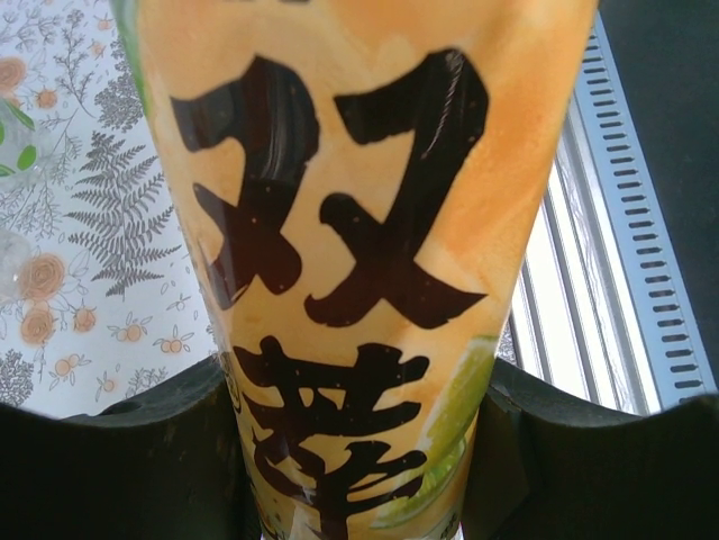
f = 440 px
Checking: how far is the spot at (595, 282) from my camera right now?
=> Depth: 33.1 centimetres.
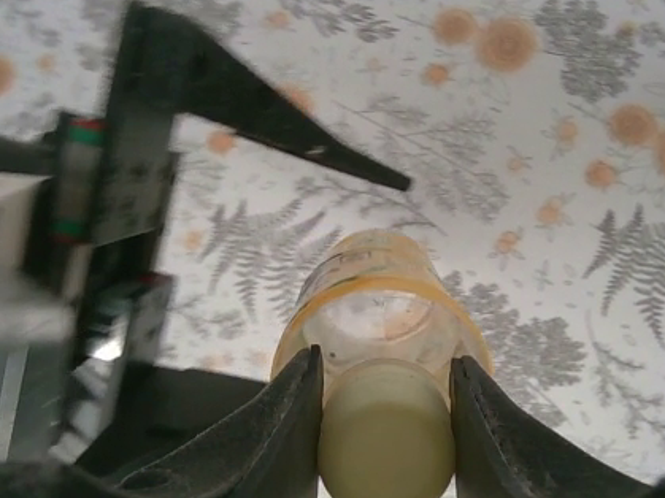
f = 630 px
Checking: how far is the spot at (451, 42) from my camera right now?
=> Depth: 46.0 centimetres.
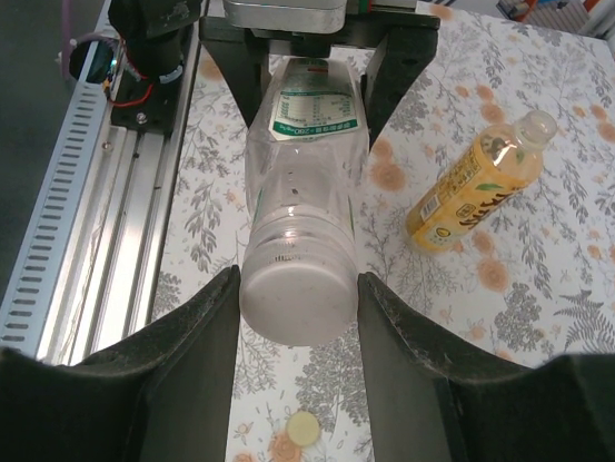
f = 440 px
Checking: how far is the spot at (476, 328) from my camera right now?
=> Depth: 48.7 centimetres.
